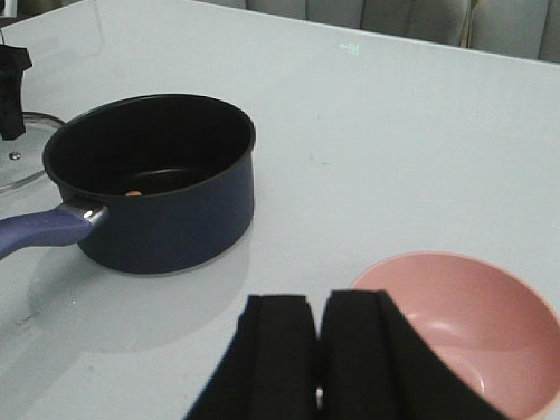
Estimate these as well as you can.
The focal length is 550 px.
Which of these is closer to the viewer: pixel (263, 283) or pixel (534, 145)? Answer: pixel (263, 283)
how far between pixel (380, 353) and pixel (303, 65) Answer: 752 mm
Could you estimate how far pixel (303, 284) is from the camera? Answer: 445 mm
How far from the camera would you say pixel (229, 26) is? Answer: 954 mm
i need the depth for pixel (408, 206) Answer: 525 mm
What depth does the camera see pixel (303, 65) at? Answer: 807 mm
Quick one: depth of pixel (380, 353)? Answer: 94 mm
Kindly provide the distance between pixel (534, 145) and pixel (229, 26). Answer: 567 mm
